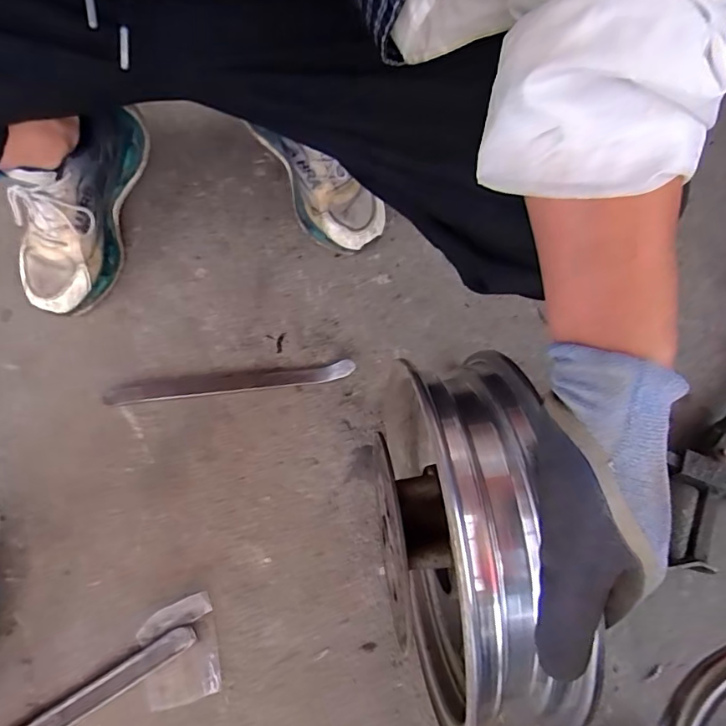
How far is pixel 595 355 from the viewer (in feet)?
0.717

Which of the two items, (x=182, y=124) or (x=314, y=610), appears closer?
(x=314, y=610)

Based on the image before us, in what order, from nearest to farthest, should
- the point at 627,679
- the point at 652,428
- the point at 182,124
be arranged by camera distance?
the point at 652,428 → the point at 627,679 → the point at 182,124

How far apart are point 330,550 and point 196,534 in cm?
13.5

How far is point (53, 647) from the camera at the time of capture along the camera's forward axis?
0.453m

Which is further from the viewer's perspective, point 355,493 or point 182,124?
point 182,124

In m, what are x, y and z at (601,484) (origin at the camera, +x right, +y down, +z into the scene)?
(0.101, 0.051, 0.205)

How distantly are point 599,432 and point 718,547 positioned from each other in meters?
0.362

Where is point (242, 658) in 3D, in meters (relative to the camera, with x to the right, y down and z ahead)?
(-0.111, 0.274, 0.451)

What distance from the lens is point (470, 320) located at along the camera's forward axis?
1.858 ft

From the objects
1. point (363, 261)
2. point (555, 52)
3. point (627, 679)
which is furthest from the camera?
point (363, 261)

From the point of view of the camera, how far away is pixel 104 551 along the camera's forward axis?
47.9 cm

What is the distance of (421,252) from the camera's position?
59.4 centimetres

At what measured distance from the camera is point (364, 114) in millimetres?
336

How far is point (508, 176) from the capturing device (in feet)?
0.884

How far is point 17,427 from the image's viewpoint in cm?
52.2

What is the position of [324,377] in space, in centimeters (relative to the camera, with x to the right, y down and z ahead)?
(-4.2, 1.6, 53.1)

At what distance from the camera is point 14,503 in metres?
0.496

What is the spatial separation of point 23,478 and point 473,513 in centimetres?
48.3

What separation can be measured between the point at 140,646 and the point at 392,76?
522 mm

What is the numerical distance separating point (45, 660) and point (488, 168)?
22.00 inches

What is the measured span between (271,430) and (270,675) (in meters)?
0.229

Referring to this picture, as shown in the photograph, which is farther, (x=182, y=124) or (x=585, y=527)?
(x=182, y=124)
